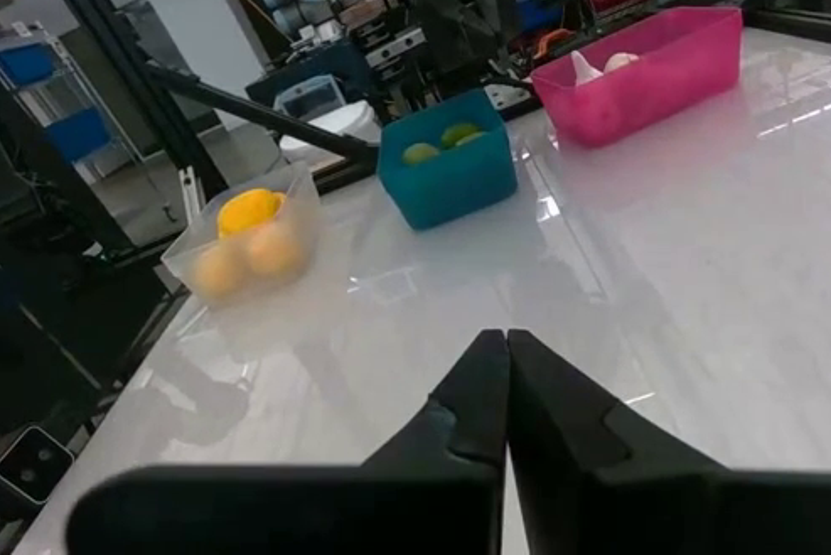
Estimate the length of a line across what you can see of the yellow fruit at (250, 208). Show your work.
Real size: about 7.0 cm
Edge pixels: (217, 222), (283, 195)
Size in pixels = sqrt((283 - 217)^2 + (222 - 195)^2) = 71 px
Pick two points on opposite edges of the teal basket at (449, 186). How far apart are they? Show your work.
Real size: about 11.6 cm
Edge pixels: (385, 186), (507, 137)
Size in pixels = sqrt((507 - 385)^2 + (186 - 137)^2) = 131 px
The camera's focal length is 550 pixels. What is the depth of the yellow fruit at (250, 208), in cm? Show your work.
Distance = focal length * real size / size in pixels = 550 * 7.0 / 71 = 54.2 cm
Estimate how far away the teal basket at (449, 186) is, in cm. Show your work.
Distance = focal length * real size / size in pixels = 550 * 11.6 / 131 = 48.7 cm
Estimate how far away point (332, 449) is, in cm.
31.4
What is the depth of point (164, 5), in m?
4.027
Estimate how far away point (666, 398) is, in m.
0.257
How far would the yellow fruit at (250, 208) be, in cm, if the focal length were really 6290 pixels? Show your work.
Distance = focal length * real size / size in pixels = 6290 * 7.0 / 71 = 620.1 cm
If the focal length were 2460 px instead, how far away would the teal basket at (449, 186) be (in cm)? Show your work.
Distance = focal length * real size / size in pixels = 2460 * 11.6 / 131 = 217.8 cm
